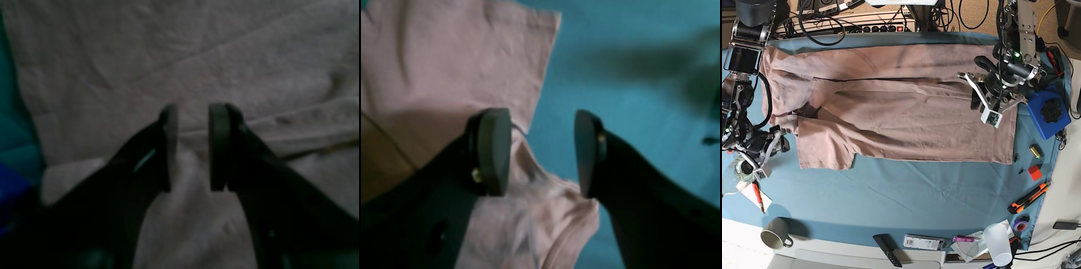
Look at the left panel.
Find the depth of the shirt near (x=255, y=55). Roughly is fine. Write numbers in words.
seventeen centimetres

Check whether the surface at (x=310, y=81) lies at a greater depth than the surface at (x=12, y=49). Answer yes or no.
no

what depth is the surface at (x=37, y=107) at
Roughly is fine. Write numbers in words.
nineteen centimetres

Tell me the distance from the viewpoint to the surface at (x=117, y=121). Roughly is fine. Write numbers in words.
eighteen centimetres

Any idea how far the surface at (x=352, y=128) is from the shirt near (x=255, y=55)? Roughly is fine. Write numbers in words.
ten centimetres

